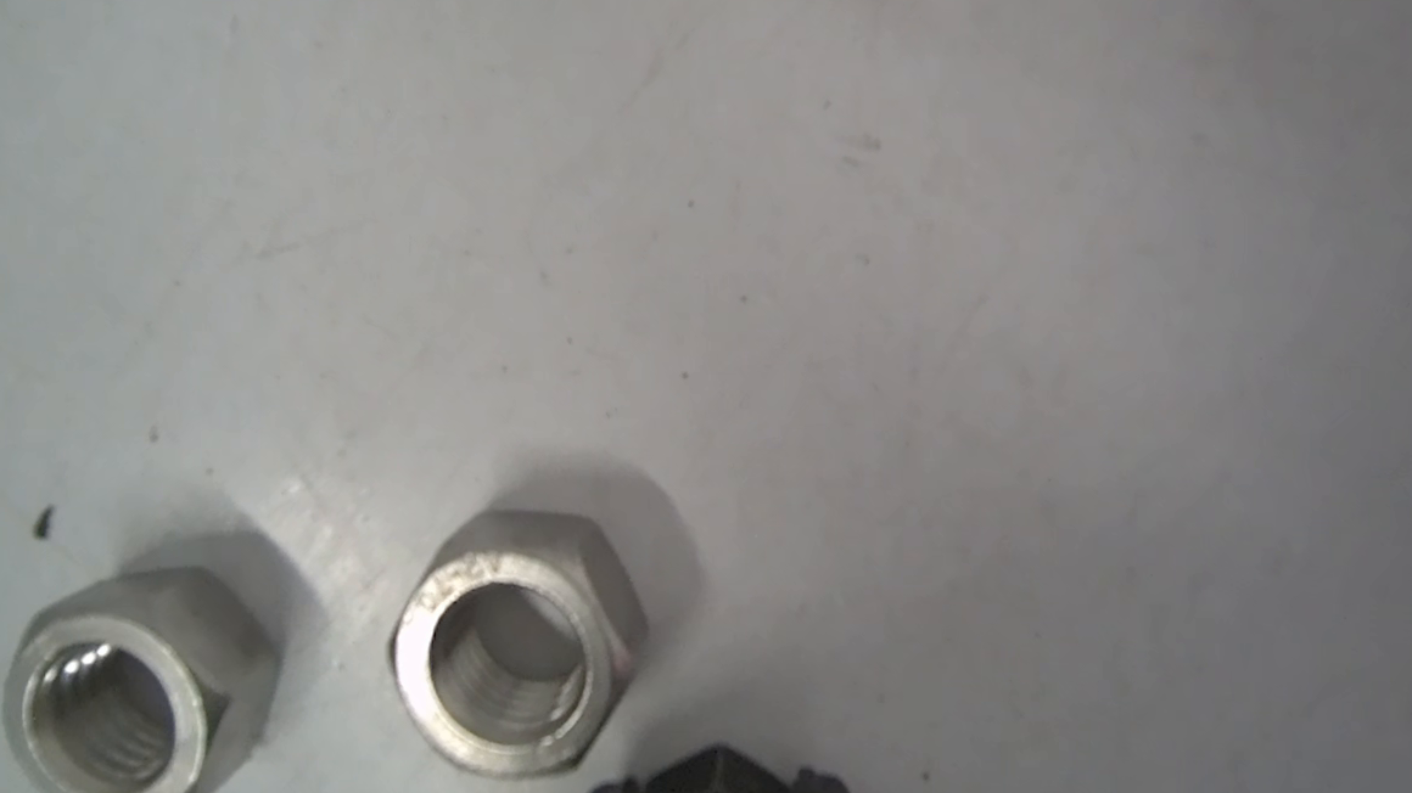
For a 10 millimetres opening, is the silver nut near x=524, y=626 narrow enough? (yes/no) No.
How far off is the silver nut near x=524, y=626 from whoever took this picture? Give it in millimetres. Roughly 94 millimetres.
